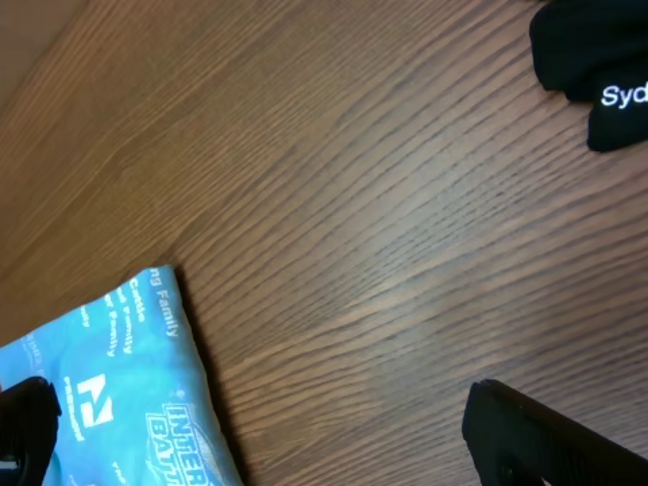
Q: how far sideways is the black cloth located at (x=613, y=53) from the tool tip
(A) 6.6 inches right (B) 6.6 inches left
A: (A)
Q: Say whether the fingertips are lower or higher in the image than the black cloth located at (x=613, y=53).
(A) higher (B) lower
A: (B)
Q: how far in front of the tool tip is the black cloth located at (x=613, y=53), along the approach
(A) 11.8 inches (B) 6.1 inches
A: (B)
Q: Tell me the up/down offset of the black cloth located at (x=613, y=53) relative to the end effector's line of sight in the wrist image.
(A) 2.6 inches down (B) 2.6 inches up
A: (B)
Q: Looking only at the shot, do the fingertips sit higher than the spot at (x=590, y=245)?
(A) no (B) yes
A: (A)
